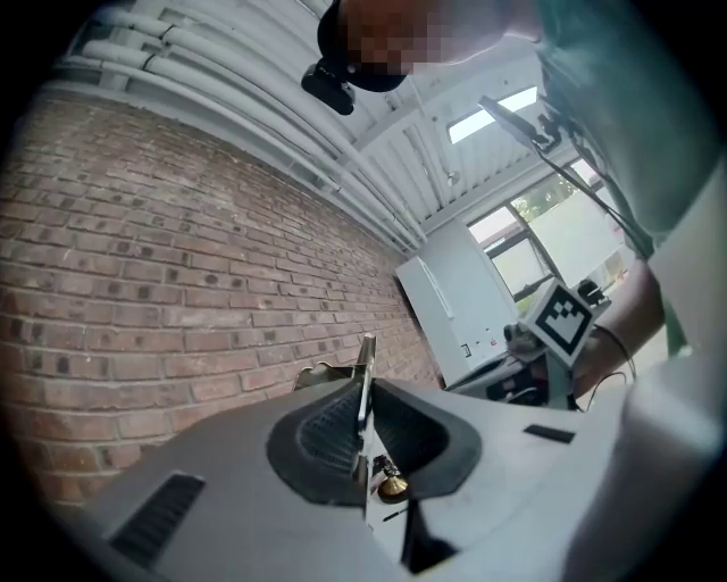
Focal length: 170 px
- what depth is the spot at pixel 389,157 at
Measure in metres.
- 1.501 metres from the camera.
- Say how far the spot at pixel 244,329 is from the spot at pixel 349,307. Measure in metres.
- ~0.526 metres
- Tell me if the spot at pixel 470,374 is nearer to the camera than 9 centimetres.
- no
